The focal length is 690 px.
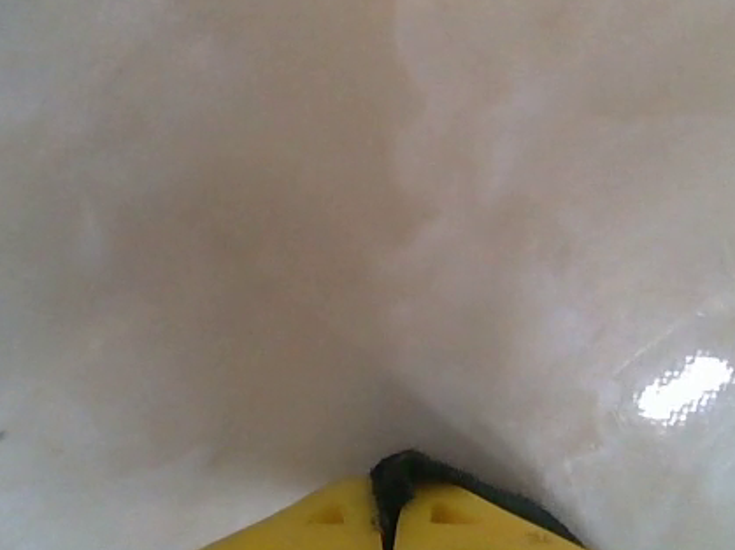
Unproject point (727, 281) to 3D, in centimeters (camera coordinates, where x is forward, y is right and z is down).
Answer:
(9.5, 5.0, 0.1)

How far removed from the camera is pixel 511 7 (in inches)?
3.27

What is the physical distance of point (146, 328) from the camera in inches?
3.63

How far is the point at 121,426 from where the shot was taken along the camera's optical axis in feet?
0.315

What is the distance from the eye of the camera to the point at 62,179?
0.086 metres

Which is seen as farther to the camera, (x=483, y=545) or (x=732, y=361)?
(x=732, y=361)

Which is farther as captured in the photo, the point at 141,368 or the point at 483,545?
the point at 141,368

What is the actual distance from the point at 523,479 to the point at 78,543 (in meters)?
0.065

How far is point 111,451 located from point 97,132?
0.044 metres

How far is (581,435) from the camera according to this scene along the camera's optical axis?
0.330 ft

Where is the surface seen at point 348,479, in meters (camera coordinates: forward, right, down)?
(0.090, -0.002, 0.026)

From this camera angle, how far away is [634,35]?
0.085 metres

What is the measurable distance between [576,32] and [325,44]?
0.031 metres

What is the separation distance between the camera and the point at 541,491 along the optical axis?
0.103m

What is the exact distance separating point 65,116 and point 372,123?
0.123 feet

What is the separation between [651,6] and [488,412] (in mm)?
58

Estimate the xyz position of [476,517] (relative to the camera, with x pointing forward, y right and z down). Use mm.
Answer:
(79, 12, 28)

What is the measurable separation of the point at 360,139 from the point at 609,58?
33 mm

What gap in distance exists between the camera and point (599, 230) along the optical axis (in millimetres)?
92

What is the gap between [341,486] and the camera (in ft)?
0.289
